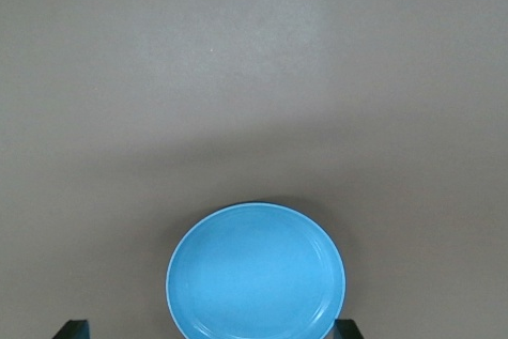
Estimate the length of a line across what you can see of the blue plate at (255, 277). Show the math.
Physical size ≈ 19.8 cm
Edges: (167, 285), (344, 285)
Apparent size = 344 - 167 = 177 px
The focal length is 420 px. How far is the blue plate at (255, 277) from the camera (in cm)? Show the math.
Distance from the camera = focal length · physical size / apparent size = 420 · 19.8 / 177 = 47.0 cm
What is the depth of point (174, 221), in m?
0.471
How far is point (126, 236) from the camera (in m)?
0.474
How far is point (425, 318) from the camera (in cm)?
49.4
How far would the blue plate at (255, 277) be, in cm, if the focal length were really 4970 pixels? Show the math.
Distance from the camera = focal length · physical size / apparent size = 4970 · 19.8 / 177 = 556.0 cm
